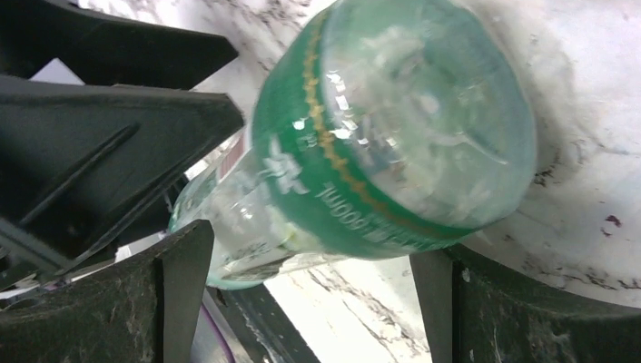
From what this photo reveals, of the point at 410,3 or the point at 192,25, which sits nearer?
the point at 410,3

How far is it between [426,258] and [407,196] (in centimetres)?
5.0

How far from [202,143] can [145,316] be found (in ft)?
0.223

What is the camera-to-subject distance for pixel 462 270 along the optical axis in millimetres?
93

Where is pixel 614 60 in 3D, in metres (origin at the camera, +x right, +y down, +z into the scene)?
(0.067, -0.027, 0.087)

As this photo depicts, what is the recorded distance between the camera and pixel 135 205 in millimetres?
147

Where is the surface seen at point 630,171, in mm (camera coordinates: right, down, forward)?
(74, -2, 92)

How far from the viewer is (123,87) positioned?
0.438 ft

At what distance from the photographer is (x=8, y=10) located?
0.184 meters

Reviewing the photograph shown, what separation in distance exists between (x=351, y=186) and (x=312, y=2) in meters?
0.105

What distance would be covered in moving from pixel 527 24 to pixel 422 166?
5.2 centimetres

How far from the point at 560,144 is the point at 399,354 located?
0.132m

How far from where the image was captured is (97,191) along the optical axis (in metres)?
0.143

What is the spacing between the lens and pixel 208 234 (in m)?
0.142

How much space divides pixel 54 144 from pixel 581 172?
15.9 centimetres

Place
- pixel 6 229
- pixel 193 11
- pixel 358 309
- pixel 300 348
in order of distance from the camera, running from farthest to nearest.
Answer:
pixel 300 348 → pixel 193 11 → pixel 358 309 → pixel 6 229

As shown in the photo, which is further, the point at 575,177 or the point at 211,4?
the point at 211,4

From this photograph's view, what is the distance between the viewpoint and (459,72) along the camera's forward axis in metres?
0.083

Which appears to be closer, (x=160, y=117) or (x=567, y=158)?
(x=567, y=158)

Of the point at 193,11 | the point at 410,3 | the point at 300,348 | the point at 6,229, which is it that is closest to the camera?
the point at 410,3

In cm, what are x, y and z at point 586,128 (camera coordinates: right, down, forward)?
(6.6, -1.3, 9.6)

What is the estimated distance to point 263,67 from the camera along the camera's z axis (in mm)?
200

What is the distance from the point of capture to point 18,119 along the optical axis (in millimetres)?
122
